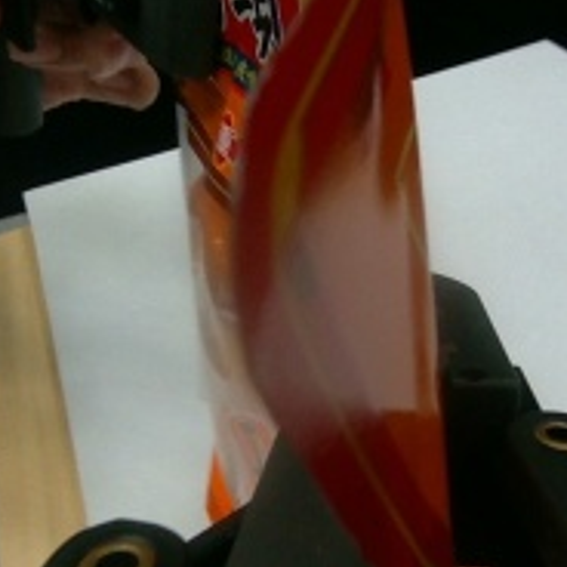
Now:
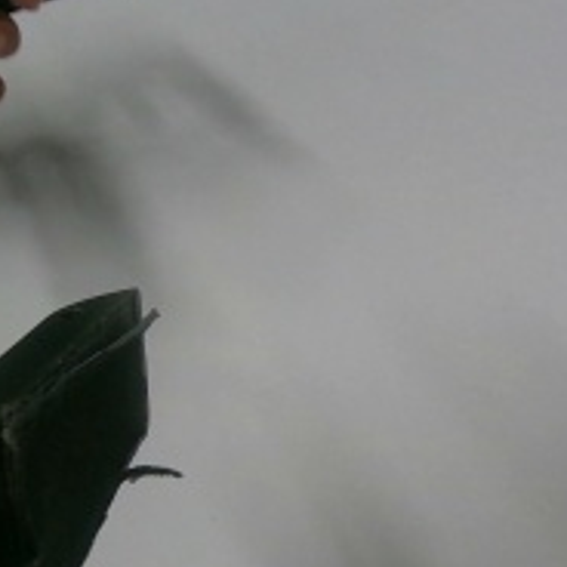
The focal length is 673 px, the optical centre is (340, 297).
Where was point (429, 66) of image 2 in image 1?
[501, 286]
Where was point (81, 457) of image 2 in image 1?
on the gripper
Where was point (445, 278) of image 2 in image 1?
hidden
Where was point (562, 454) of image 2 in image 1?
out of view
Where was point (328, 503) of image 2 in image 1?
out of view
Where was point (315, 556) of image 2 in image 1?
out of view
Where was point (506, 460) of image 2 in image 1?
out of view
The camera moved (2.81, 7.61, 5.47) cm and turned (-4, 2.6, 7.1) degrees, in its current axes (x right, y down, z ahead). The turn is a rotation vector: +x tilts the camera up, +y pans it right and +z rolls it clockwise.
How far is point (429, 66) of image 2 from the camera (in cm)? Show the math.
In image 1: (501, 286)
Lens distortion: small
Corrected for the turn = (501, 286) rotated by (4, -2.6, -7.1) degrees = (464, 221)
Shift in y = 221 - 66 = 155 px
Pixels from centre = 221 - 297 = -76 px
Depth = (focal length * move down - pixels from centre * move ahead) / shift = (673 * 7.61 - (-76) * 5.47) / 155 = (5121.53 - (-415.72)) / 155 = 5537.25 / 155 = 35.7 cm
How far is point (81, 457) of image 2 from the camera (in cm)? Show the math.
In image 1: it moves with the camera, so can't triangulate
Estimated depth ~ 7.5 cm
